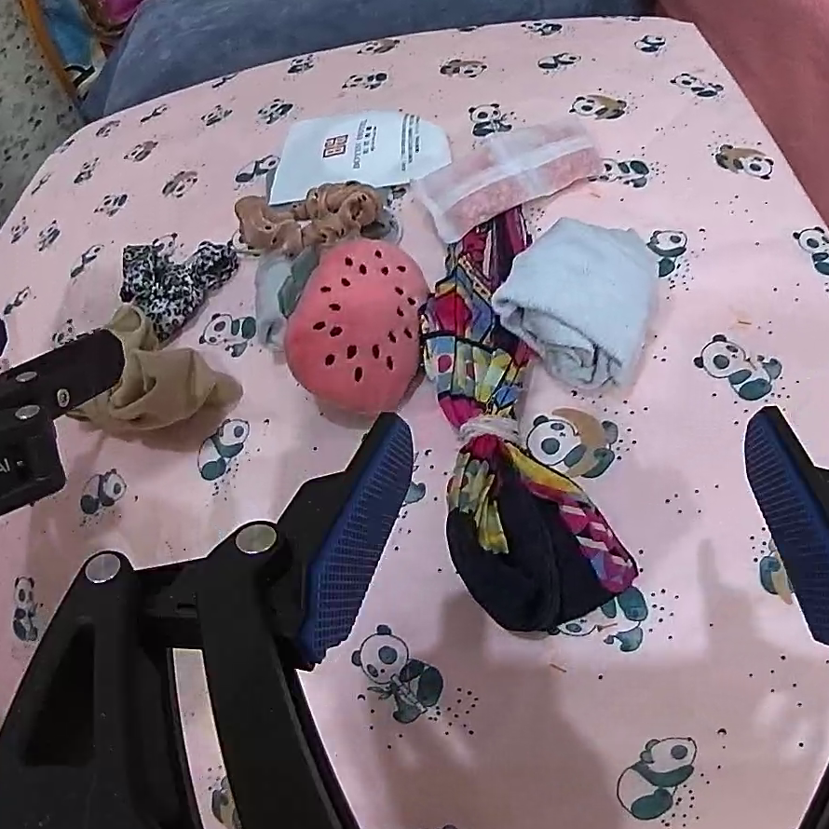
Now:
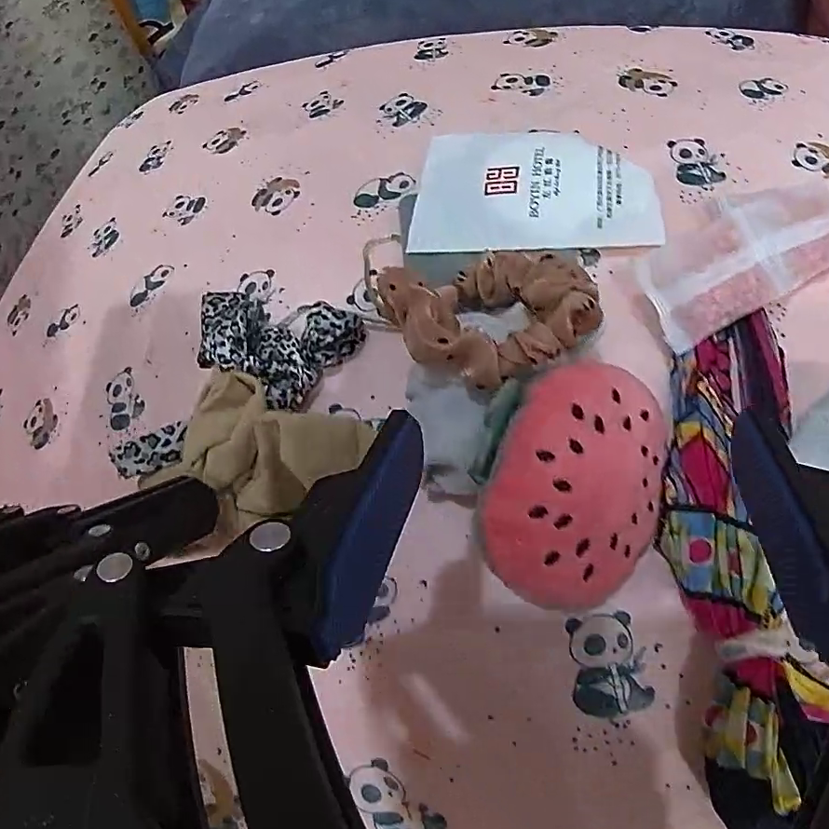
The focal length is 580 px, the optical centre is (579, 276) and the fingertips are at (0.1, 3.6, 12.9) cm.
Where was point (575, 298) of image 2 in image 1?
[353, 195]
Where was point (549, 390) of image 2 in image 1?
[332, 252]
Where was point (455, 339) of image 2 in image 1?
[275, 226]
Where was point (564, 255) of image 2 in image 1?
[369, 185]
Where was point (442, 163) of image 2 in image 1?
[296, 141]
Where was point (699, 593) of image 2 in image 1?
[443, 393]
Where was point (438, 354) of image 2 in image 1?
[266, 238]
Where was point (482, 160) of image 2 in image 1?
[324, 134]
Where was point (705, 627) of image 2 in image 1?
[450, 421]
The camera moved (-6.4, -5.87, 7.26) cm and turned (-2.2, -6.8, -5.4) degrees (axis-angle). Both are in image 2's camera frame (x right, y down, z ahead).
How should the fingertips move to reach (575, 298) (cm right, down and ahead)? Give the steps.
Match in image 1: (353, 195)
Lens distortion: small
Corrected for the turn = (353, 195) rotated by (2.2, 6.8, 5.4) degrees = (437, 158)
Disparity in y = 158 - 298 = -140 px
Pixels from centre = 158 - 276 = -118 px
Depth = (focal length * move down - pixels from centre * move ahead) / disparity = (580 * (-5.87) - (-118) * 7.26) / (-140) = (-3404.6 - (-856.68)) / (-140) = -2547.92 / (-140) = 18.2 cm
Right of the camera = (x - centre x) * depth / focal length = (575 - 579) * 18.2 / 580 = -0.1 cm
Down from the camera = (y - centre y) * depth / focal length = (298 - 276) * 18.2 / 580 = 0.7 cm
From the fingertips = (right, down, depth) - fingertips = (-0.1, 0.7, 18.2) - (0.1, 3.6, 12.9) = (-0.2, -2.9, 5.3) cm
If I closed now, would that point be between the fingertips? no
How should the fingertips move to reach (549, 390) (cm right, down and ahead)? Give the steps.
Match in image 1: (332, 252)
Lens distortion: small
Corrected for the turn = (332, 252) rotated by (2.2, 6.8, 5.4) degrees = (413, 212)
Disparity in y = 212 - 390 = -178 px
Pixels from centre = 212 - 276 = -64 px
Depth = (focal length * move down - pixels from centre * move ahead) / disparity = (580 * (-5.87) - (-64) * 7.26) / (-178) = (-3404.6 - (-464.64)) / (-178) = -2939.96 / (-178) = 16.5 cm
Right of the camera = (x - centre x) * depth / focal length = (549 - 579) * 16.5 / 580 = -0.9 cm
Down from the camera = (y - centre y) * depth / focal length = (390 - 276) * 16.5 / 580 = 3.2 cm
From the fingertips = (right, down, depth) - fingertips = (-0.9, 3.2, 16.5) - (0.1, 3.6, 12.9) = (-1.0, -0.4, 3.6) cm
If I closed now, would that point be between the fingertips? no
